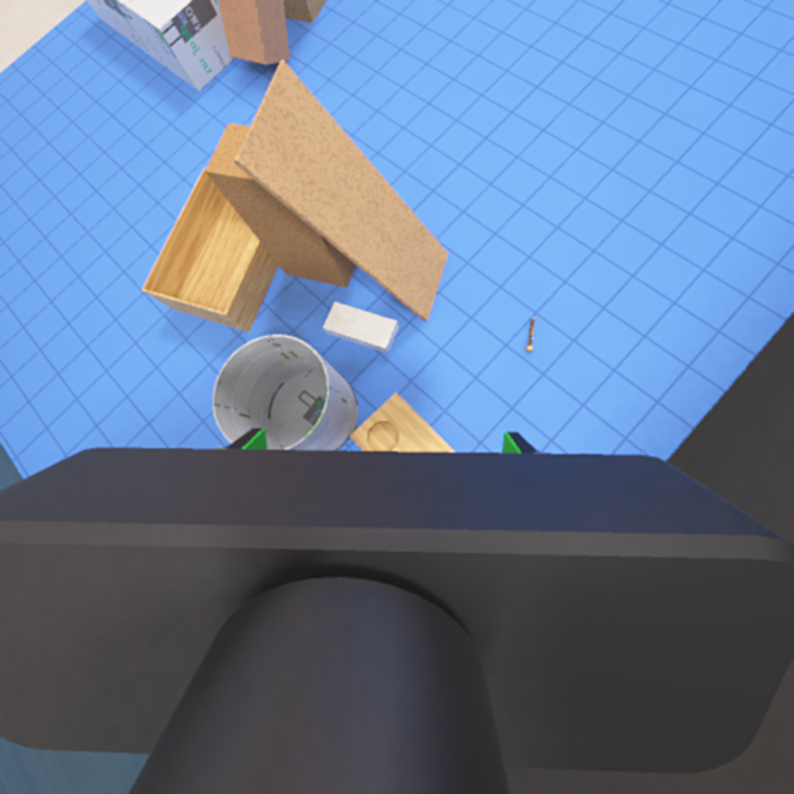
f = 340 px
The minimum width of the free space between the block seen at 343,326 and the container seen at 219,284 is 3 inches.
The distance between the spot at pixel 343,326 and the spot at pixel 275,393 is 4 inches.
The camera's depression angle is 75 deg.
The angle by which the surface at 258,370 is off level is 90 deg.
